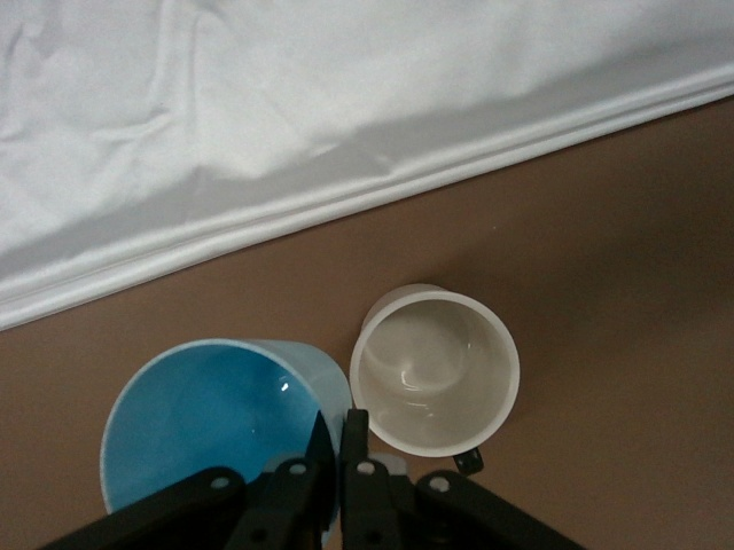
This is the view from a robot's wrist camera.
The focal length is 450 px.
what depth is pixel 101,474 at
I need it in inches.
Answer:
about 5.4 in
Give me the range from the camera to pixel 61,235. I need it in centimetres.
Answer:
about 31.6 cm
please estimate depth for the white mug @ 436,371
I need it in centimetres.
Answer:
about 32.4 cm
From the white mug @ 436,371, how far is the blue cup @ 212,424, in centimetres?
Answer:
about 17.6 cm
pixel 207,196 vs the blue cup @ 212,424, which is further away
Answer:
pixel 207,196
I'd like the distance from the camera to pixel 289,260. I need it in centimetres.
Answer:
about 32.0 cm
